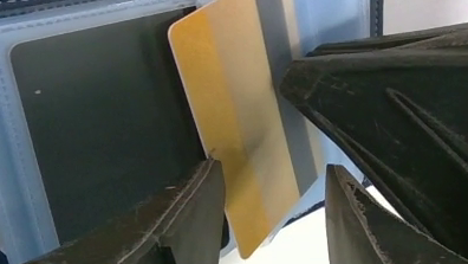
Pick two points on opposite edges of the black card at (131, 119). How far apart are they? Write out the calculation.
Real span ≈ 4.2 cm
Edges: (33, 145), (186, 106)
Span in the image = √((186 − 33)² + (145 − 106)²) = 158 px
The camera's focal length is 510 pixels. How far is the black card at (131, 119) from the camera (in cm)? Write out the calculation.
Distance = focal length × real span / span in the image = 510 × 4.2 / 158 = 13.6 cm
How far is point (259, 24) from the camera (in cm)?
16.0
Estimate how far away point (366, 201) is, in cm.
10.7
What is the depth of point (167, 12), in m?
0.138
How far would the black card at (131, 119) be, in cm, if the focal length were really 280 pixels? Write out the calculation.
Distance = focal length × real span / span in the image = 280 × 4.2 / 158 = 7.4 cm
